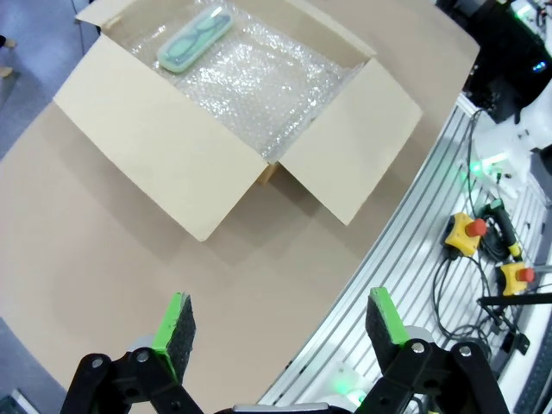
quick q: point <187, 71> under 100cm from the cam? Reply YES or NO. YES
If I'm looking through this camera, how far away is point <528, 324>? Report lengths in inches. 24.9in
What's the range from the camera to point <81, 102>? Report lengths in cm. 37.5cm
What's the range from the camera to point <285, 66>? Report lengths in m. 0.512m
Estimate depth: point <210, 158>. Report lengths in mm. 376mm
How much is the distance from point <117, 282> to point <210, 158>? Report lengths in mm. 228mm
